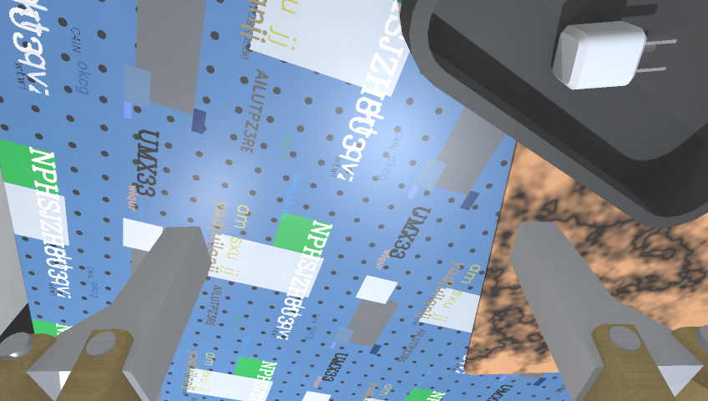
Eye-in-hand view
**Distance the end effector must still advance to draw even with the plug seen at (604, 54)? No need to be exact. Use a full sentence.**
In the gripper's forward direction, the gap from the tips to the plug seen at (604, 54) measures 11 cm.

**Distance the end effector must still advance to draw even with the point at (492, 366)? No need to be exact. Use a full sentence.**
In the gripper's forward direction, the gap from the tips to the point at (492, 366) measures 14 cm.

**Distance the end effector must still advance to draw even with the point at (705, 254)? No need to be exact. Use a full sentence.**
In the gripper's forward direction, the gap from the tips to the point at (705, 254) measures 14 cm.

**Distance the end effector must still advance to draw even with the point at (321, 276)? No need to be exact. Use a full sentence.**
In the gripper's forward direction, the gap from the tips to the point at (321, 276) measures 14 cm.

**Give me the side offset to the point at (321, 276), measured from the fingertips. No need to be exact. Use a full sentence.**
The lateral shift required before the jaws line up with the point at (321, 276) is 3 cm to the left.

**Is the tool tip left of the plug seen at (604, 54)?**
Yes

